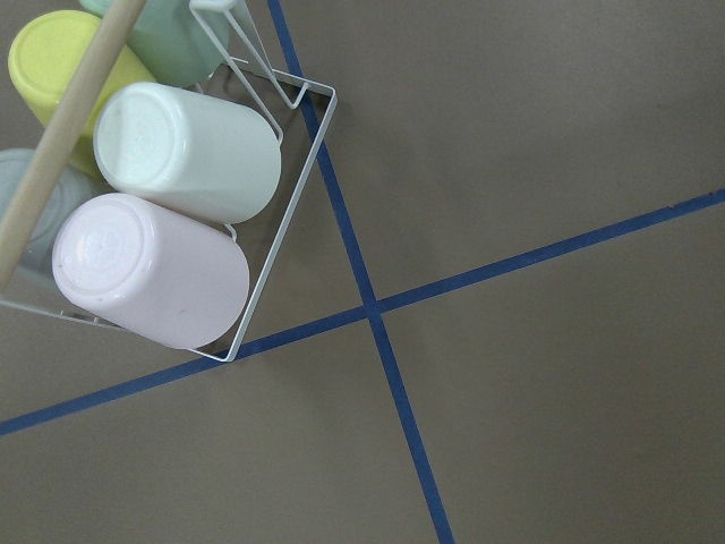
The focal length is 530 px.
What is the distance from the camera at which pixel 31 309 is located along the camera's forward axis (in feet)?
0.83

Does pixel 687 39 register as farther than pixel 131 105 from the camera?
Yes

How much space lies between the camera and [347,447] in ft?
1.23

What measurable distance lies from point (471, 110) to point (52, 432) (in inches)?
15.84

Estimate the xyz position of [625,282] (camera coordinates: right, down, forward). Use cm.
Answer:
(19.0, 0.6, 38.2)

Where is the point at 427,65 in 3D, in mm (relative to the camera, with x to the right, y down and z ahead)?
(52, -169, 425)

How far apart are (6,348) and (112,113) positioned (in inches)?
9.89

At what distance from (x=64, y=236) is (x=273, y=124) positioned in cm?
18.8

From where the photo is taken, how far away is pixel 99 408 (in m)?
0.39

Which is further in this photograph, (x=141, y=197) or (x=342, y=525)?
(x=342, y=525)

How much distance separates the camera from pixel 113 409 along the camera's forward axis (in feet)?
1.28

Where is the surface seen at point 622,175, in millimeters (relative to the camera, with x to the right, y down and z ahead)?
(195, -75, 397)

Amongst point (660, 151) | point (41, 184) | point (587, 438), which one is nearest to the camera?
point (41, 184)

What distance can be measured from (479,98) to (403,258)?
0.469 feet

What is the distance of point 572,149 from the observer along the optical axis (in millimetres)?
403

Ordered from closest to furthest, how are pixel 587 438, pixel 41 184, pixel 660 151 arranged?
pixel 41 184, pixel 587 438, pixel 660 151

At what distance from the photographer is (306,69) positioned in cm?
43.2

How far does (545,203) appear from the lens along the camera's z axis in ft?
1.30

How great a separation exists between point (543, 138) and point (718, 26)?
0.554 ft

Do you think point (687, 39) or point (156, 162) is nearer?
point (156, 162)

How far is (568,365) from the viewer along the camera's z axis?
14.72 inches

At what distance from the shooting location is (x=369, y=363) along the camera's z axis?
38.4cm

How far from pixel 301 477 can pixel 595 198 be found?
0.972 ft
